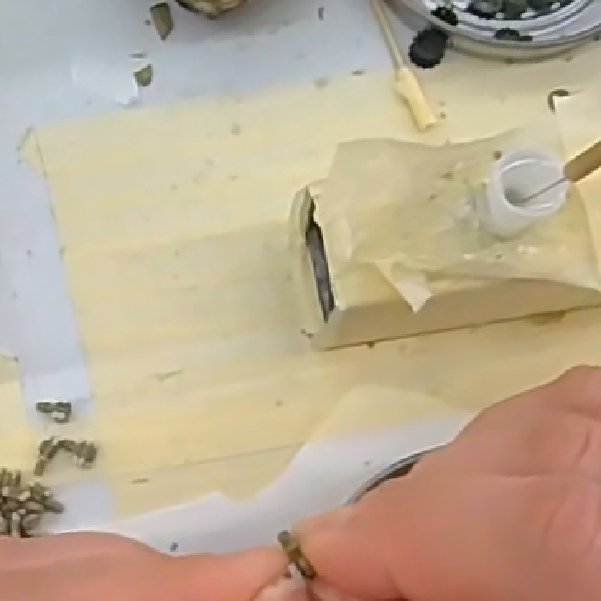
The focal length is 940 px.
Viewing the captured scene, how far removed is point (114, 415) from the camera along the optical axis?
21.4 cm

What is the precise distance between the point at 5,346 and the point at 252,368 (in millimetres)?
59

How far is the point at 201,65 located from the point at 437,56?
61mm

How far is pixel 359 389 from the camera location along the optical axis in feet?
0.724

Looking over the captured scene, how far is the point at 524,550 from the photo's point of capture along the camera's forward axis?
0.387ft

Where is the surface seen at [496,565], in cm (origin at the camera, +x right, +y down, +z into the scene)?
(2.3, 3.2, 11.9)

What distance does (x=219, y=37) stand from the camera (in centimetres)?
24.7

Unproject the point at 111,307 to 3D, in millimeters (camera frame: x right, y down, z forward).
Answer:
(-45, 2, 221)

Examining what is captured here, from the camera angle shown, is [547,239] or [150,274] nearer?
[547,239]

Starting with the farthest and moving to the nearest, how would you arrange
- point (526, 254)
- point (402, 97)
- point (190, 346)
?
point (402, 97), point (190, 346), point (526, 254)

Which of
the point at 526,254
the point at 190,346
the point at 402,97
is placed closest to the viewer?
the point at 526,254

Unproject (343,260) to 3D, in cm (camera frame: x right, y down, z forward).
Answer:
(0.8, -0.8, 19.3)

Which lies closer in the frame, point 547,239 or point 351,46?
point 547,239

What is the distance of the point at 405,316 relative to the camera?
0.226 metres

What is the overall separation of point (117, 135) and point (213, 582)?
0.442ft

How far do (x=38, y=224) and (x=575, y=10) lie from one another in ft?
0.502

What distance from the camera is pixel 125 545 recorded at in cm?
13.9

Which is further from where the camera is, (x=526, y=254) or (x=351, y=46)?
(x=351, y=46)

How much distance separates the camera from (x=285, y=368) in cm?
22.1

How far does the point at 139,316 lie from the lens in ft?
0.726

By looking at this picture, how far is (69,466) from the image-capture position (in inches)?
8.28

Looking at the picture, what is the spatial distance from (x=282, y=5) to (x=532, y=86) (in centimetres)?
6.9

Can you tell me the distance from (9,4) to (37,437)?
0.390 ft
